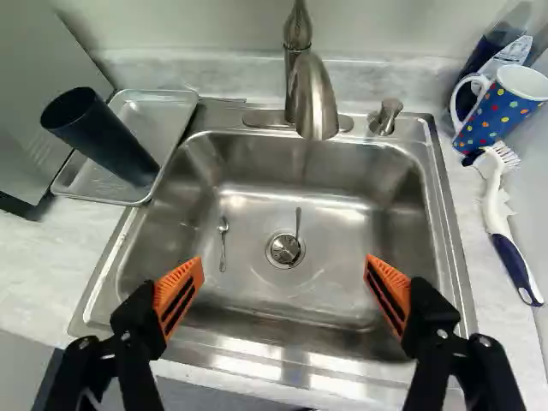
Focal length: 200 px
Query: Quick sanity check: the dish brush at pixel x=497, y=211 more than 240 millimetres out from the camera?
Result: yes
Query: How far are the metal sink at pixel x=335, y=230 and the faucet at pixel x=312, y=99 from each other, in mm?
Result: 415 millimetres
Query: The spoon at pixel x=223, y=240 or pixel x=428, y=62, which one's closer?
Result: pixel x=428, y=62
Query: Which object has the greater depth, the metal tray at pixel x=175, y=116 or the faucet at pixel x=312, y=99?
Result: the metal tray
